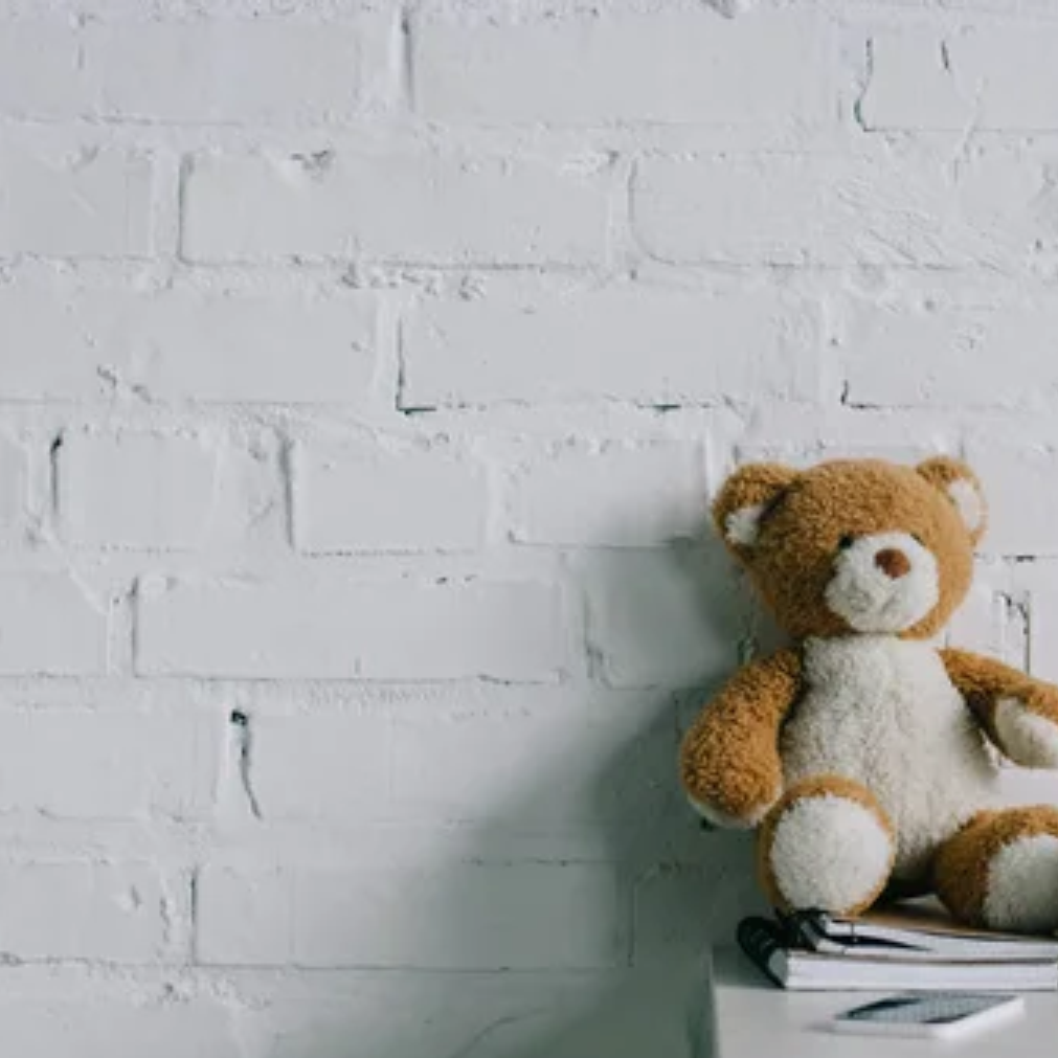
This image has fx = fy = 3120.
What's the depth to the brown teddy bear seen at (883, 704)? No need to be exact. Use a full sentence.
The picture puts the brown teddy bear seen at (883, 704) at a depth of 1.8 m.
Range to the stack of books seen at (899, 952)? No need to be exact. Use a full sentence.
The distance from the camera to the stack of books seen at (899, 952) is 1.7 m.
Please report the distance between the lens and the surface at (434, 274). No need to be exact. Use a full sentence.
From where the picture was taken, the surface at (434, 274) is about 1.9 m away.
